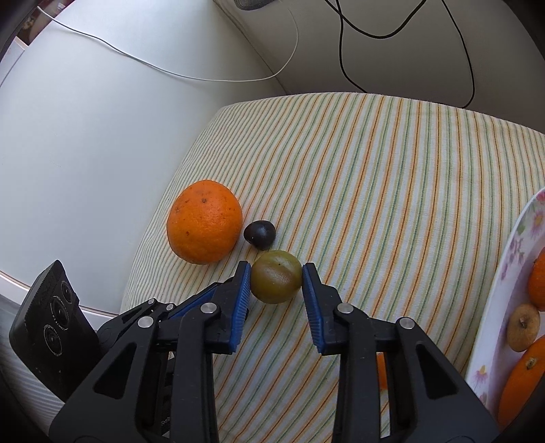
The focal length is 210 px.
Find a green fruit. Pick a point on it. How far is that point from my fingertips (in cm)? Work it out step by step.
Where the fingertips would meet: pixel (275, 272), depth ≈ 12.9 cm
Green fruit: pixel (277, 273), depth ≈ 11.9 cm
Forward = object depth - fingertip depth = 11.9 - 12.9 = -1.0 cm
Right of the fingertips ≈ 0.1 cm
Down from the fingertips ≈ -0.3 cm
Distance = √(forward² + right² + down²) = √((-1.0)² + 0.1² + (-0.3)²) = 1.0 cm
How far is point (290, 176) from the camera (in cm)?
18.3
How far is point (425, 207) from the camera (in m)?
0.11
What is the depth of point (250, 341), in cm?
13.7
